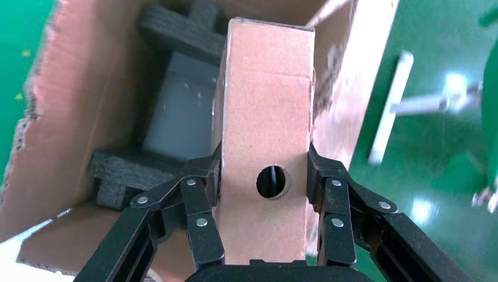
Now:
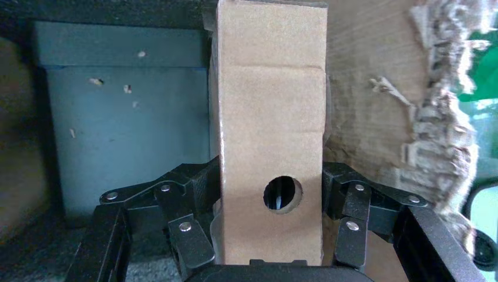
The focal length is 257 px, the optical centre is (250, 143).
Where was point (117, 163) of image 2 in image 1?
[171, 125]
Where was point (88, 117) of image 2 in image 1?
[169, 96]
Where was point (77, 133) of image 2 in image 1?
[160, 101]
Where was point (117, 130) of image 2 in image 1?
[180, 108]
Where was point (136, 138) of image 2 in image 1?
[187, 116]
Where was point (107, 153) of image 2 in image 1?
[169, 117]
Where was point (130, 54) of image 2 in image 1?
[204, 73]
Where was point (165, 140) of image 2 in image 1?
[201, 123]
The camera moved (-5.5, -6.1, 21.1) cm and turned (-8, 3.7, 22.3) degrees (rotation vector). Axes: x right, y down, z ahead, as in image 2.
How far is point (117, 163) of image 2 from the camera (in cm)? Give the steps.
Same point in image 1: (171, 125)
Lens distortion: small
Without the rotation = (171, 125) rotated by (8, -3.7, -22.3) degrees = (144, 124)
Parallax in y = 124 - 163 = -39 px
Pixels from centre = 124 - 143 = -19 px
Depth = (focal length * move down - pixels from centre * move ahead) / parallax = (257 * (-6.1) - (-19) * 21.1) / (-39) = (-1567.7 - (-400.9)) / (-39) = -1166.8 / (-39) = 29.9 cm
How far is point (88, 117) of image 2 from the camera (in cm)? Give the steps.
Same point in image 1: (169, 96)
Lens distortion: small
Without the rotation = (169, 96) rotated by (8, -3.7, -22.3) degrees = (129, 97)
Parallax in x = 129 - 88 = 41 px
Pixels from centre = 129 - 250 = -121 px
Depth = (focal length * move right - pixels from centre * move ahead) / parallax = (257 * (-5.5) - (-121) * 21.1) / 41 = (-1413.5 - (-2553.1)) / 41 = 1139.6 / 41 = 27.8 cm
